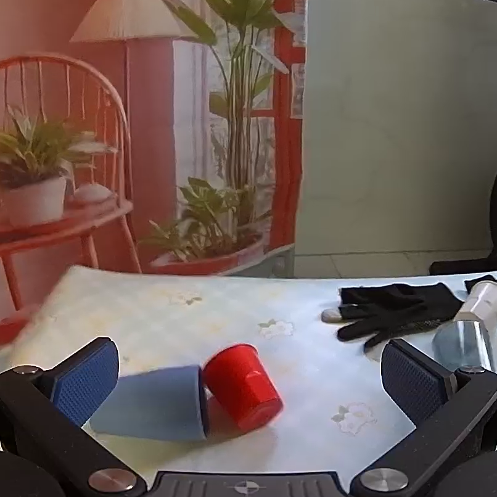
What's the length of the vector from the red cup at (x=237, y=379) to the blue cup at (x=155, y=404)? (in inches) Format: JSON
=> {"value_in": 3.1}
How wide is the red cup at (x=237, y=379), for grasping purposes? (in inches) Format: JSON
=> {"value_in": 2.1}
